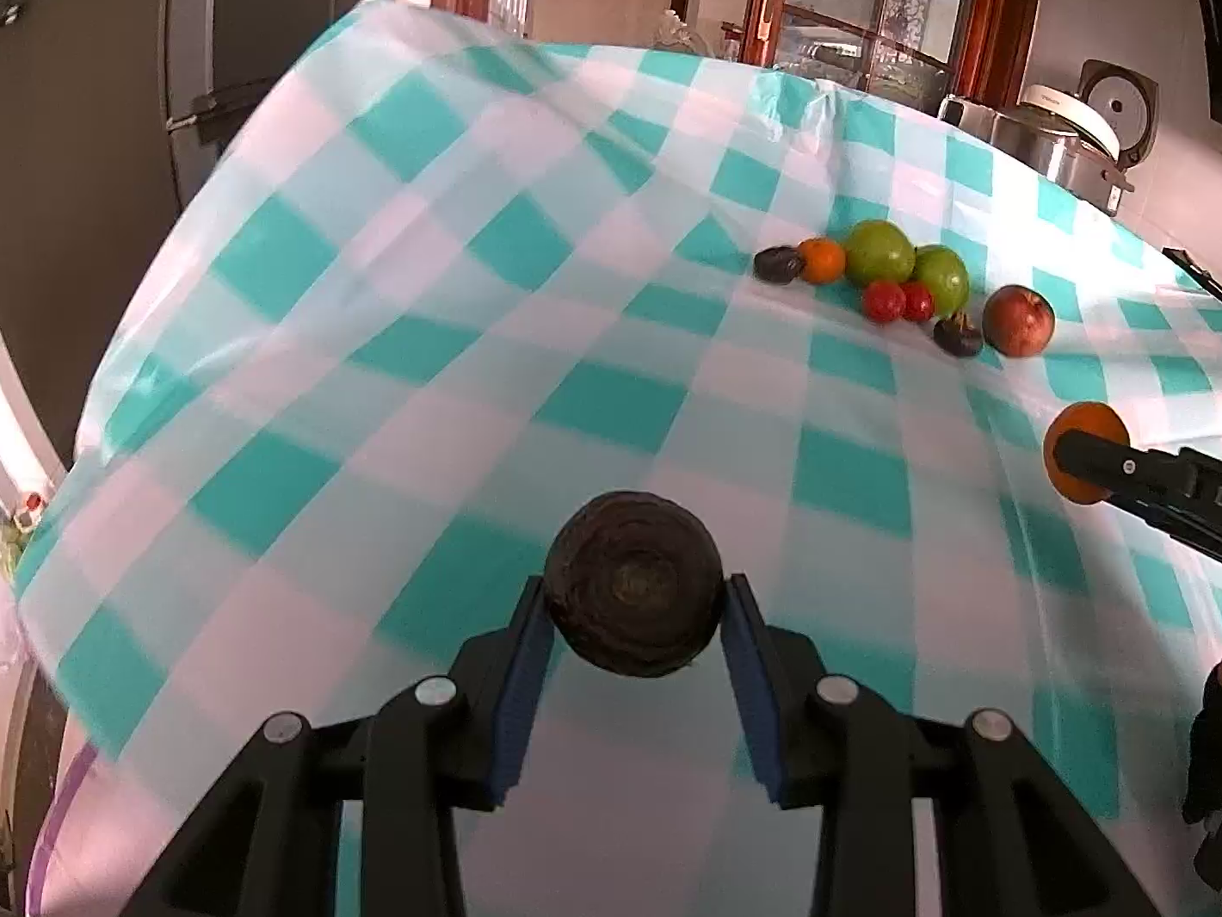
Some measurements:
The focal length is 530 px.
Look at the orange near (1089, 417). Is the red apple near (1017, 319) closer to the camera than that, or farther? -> Farther
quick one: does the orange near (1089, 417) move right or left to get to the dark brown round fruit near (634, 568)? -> Left
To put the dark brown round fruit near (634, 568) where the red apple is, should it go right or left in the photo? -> Right
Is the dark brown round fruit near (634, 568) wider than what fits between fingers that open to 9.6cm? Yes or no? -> No
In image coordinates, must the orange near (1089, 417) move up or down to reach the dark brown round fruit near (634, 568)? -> Down
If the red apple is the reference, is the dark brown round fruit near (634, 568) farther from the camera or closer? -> Closer
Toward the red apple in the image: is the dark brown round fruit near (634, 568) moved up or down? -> Up
